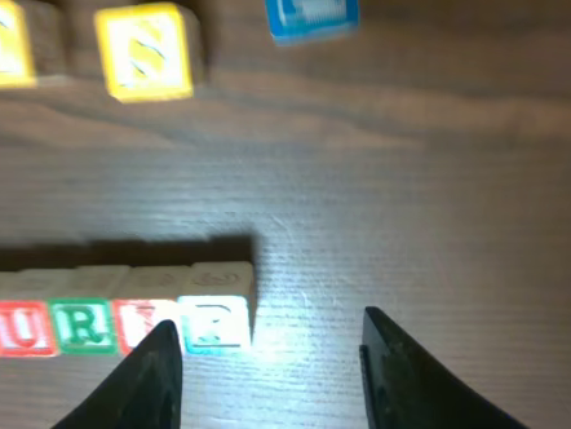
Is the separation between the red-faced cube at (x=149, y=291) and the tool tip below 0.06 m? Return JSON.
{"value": false}

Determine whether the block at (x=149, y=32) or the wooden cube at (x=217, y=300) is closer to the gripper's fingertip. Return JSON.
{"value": "wooden cube"}

